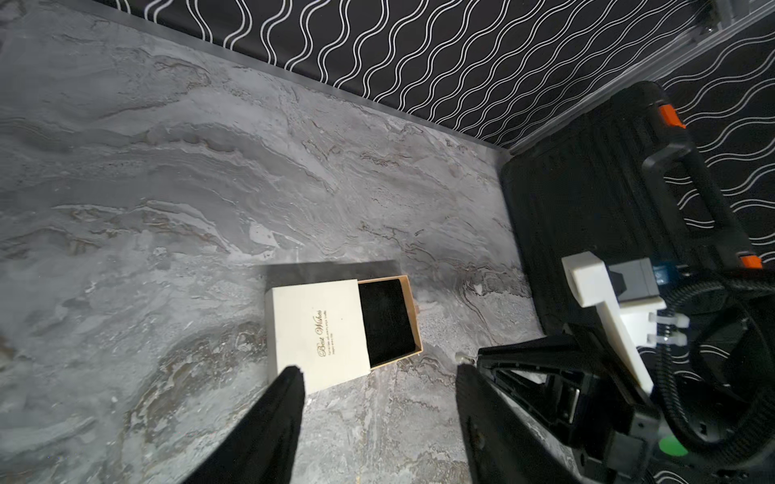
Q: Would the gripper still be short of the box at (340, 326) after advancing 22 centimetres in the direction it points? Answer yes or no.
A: No.
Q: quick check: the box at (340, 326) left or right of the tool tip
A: My answer: left.
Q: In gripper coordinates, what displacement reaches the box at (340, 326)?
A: It's 4.2 centimetres to the left, 12.0 centimetres down and 14.2 centimetres forward in the gripper's frame.
